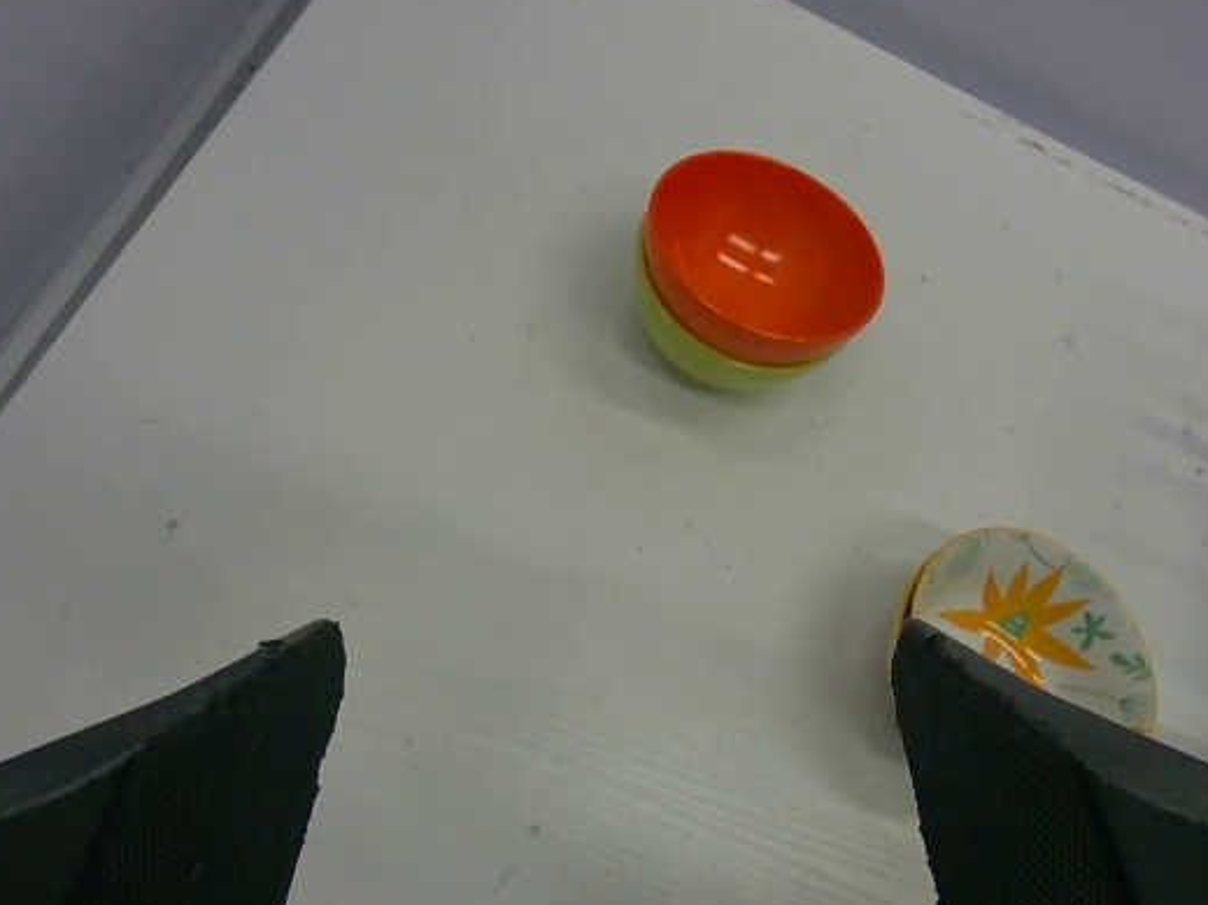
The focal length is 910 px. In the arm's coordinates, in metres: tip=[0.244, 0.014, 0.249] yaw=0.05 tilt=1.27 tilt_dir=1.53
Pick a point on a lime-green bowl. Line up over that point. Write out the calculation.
Lime-green bowl: at (692, 357)
Spot straight below the gripper: (474, 831)
Gap right in the picture: about 0.078 m
Gap up in the picture: about 0.202 m
Picture right, in the arm's axes = (cos(yaw), sin(yaw)) = (cos(0.05), sin(0.05)) = (0.999, 0.050)
Picture up, in the arm's axes = (-sin(yaw), cos(yaw)) = (-0.050, 0.999)
Move = gap right * picture right + gap up * picture up = 0.078 * (0.999, 0.050) + 0.202 * (-0.050, 0.999) = (0.068, 0.206) m
Goal = tip + move = (0.244, 0.014) + (0.068, 0.206) = (0.312, 0.220) m
Length of the move = sqrt(0.068^2 + 0.206^2) = 0.217 m
Lined up before the move (within 0.02 m)? 0.217 >= 0.02, so no
